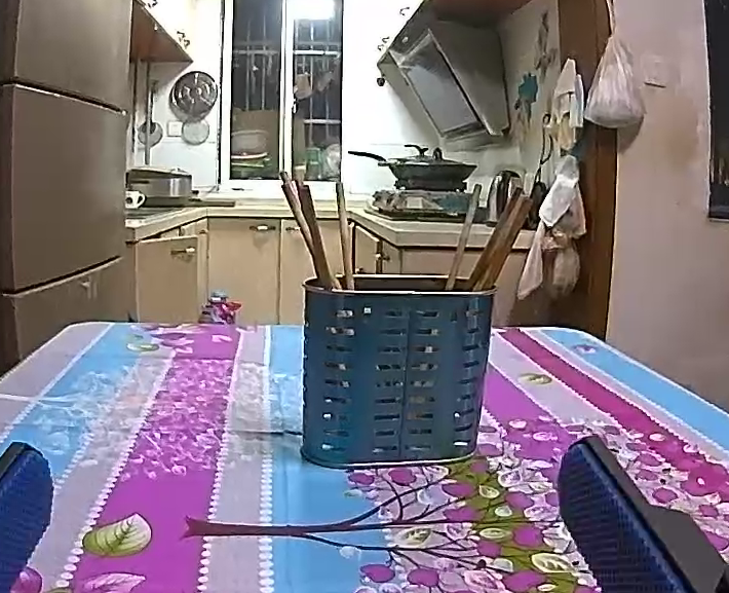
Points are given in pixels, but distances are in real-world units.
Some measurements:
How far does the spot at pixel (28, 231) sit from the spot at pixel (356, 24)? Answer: 3.20 metres
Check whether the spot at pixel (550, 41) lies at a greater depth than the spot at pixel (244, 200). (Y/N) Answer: N
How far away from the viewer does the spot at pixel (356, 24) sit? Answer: 3.69 metres
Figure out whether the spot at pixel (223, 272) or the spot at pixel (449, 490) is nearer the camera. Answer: the spot at pixel (449, 490)
